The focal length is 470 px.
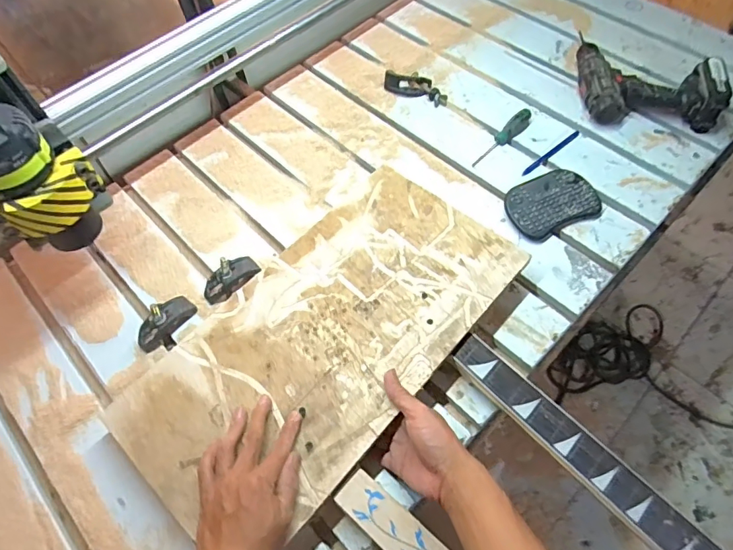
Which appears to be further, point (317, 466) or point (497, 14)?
point (497, 14)

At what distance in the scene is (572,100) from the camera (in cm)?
82.7

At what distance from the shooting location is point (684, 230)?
5.090 feet

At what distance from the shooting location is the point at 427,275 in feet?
2.030

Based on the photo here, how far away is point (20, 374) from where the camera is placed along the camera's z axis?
62.7 centimetres

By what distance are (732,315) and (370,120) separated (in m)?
1.404

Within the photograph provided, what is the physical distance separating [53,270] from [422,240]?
1.843ft

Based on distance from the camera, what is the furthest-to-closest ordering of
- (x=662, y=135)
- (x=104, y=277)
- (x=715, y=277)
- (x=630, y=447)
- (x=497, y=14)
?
(x=715, y=277) > (x=630, y=447) > (x=497, y=14) > (x=662, y=135) > (x=104, y=277)

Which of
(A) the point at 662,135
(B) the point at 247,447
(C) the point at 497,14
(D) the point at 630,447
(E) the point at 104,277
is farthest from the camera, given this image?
(D) the point at 630,447

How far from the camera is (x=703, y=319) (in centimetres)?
140.7

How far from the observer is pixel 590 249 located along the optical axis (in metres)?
0.689

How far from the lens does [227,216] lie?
0.746m

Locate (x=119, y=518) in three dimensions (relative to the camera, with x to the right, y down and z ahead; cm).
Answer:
(-28.6, 28.1, 53.6)

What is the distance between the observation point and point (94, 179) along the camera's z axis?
20.17 inches

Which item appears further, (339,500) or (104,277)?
(104,277)

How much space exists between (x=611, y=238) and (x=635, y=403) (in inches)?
33.08

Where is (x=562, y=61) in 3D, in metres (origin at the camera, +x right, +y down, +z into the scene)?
(0.367, -0.401, 0.884)

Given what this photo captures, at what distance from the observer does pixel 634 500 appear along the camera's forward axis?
54.2 centimetres

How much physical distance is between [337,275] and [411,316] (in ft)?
0.373

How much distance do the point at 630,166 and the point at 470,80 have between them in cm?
31.7

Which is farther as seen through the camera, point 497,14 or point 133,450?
point 497,14

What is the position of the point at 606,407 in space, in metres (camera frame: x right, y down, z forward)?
(0.679, 0.374, 1.338)

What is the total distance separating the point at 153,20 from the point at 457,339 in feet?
3.004
